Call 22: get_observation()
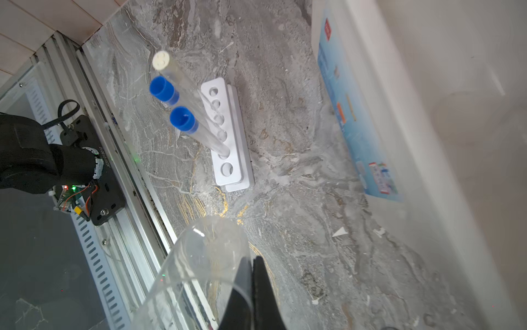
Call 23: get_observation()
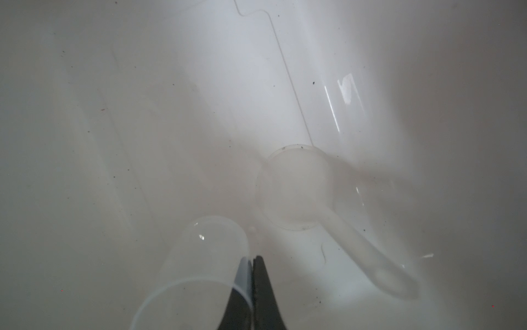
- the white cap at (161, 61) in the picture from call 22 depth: 14.4 cm
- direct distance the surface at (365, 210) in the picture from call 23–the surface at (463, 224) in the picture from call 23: 8.5 cm
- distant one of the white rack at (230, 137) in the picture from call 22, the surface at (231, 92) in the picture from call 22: the surface at (231, 92) in the picture from call 22
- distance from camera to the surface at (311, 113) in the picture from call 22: 27.5 cm
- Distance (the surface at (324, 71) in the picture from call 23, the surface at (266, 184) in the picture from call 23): 9.0 cm
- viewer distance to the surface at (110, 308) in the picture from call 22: 31.3 cm
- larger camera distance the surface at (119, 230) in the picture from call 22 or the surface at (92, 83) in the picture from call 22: the surface at (92, 83) in the picture from call 22
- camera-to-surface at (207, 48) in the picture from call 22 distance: 32.6 cm
